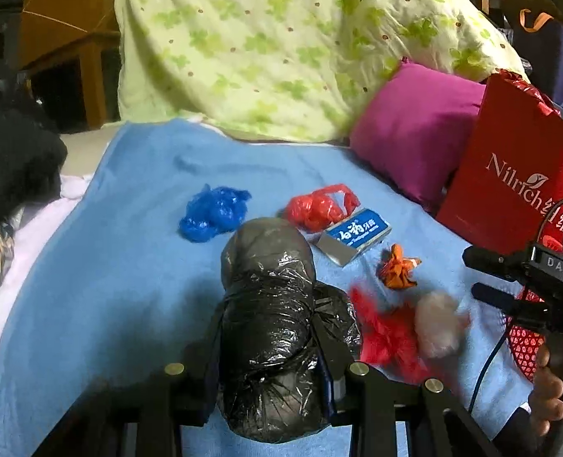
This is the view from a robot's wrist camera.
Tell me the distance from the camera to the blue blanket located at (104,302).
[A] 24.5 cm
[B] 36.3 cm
[A] 24.5 cm
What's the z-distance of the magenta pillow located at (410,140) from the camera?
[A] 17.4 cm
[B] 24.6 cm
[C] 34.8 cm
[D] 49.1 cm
[D] 49.1 cm
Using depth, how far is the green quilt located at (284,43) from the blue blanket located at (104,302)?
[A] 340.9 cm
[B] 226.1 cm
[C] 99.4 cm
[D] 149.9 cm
[C] 99.4 cm
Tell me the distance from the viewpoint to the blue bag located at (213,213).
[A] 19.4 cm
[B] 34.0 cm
[B] 34.0 cm
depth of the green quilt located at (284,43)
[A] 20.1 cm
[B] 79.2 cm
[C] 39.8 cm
[B] 79.2 cm
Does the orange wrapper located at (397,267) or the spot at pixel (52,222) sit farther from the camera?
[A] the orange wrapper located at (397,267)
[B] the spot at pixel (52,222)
[B] the spot at pixel (52,222)
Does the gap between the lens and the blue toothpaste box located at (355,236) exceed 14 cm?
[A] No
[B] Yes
[B] Yes
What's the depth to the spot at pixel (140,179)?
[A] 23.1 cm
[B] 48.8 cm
[B] 48.8 cm
